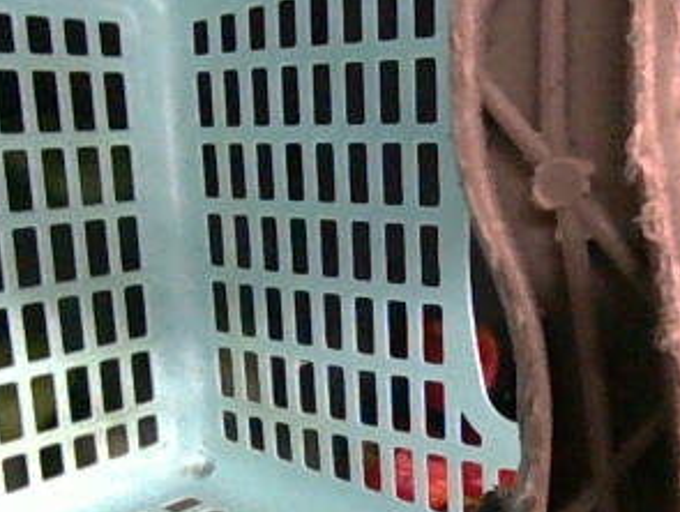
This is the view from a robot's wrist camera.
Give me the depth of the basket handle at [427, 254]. Its depth is about 30.0 cm.
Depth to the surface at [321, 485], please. That's 34.8 cm.
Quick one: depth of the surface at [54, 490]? I'd say 35.7 cm.
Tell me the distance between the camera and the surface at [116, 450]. Estimated at 37.3 cm.
